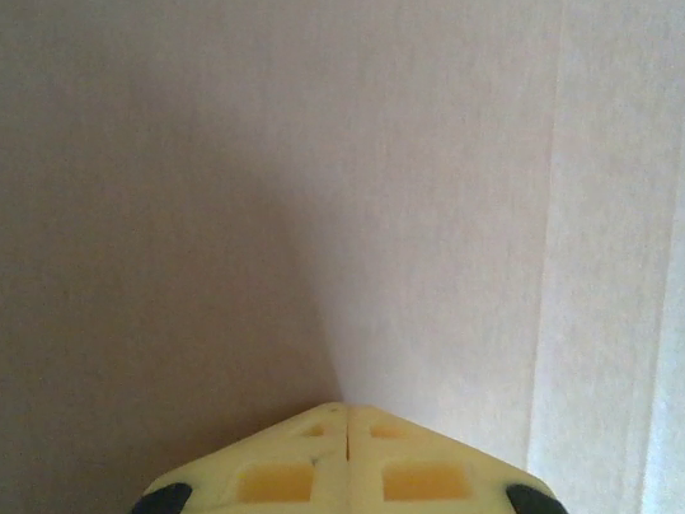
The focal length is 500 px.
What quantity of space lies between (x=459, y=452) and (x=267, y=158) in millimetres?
55

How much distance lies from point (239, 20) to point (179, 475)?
69 millimetres

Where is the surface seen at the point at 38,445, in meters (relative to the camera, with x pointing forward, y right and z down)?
(0.075, -0.046, 0.028)

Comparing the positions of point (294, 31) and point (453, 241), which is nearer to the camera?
point (294, 31)

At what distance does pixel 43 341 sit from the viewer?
0.073 metres

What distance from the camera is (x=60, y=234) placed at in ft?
0.237

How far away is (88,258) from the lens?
74mm

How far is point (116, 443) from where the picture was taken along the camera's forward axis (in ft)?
0.264

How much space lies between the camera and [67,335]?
7.5 centimetres

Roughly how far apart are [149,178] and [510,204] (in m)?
0.074

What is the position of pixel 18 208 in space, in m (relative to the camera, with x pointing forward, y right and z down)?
(0.069, -0.045, -0.007)

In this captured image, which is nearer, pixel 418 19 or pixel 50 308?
pixel 50 308

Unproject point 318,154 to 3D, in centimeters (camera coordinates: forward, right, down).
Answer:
(9.0, -0.4, -1.8)

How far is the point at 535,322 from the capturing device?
0.117m

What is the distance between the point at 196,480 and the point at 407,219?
0.196 feet

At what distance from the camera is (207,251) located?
0.083 metres

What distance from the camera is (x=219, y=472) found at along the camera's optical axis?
6.8cm

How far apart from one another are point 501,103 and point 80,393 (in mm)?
96

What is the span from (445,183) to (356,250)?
0.078 ft

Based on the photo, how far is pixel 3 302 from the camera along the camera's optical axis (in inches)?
2.76
